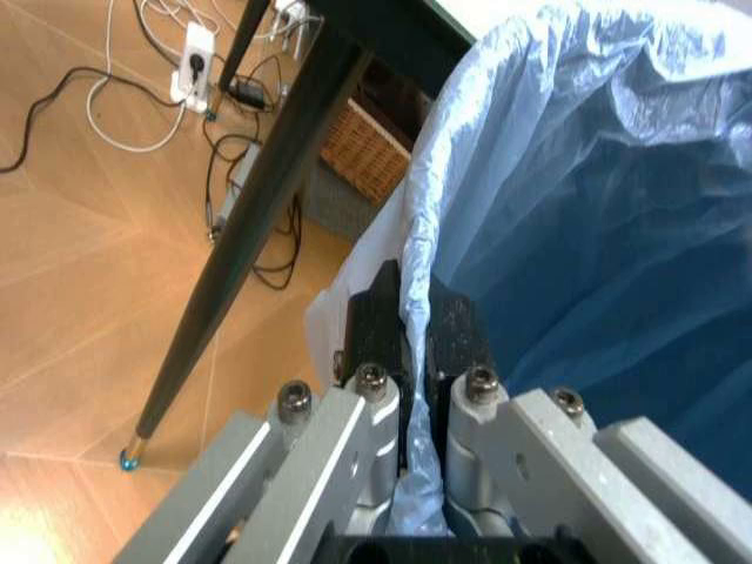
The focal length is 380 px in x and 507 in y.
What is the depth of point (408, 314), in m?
0.10
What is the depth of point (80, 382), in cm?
68.7
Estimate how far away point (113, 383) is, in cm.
71.6
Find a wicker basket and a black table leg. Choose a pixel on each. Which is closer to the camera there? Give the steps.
Wicker basket: at (364, 153), depth ≈ 111.6 cm
Black table leg: at (335, 64), depth ≈ 31.4 cm
Compare the depths: 31.4 < 111.6
Closer: black table leg
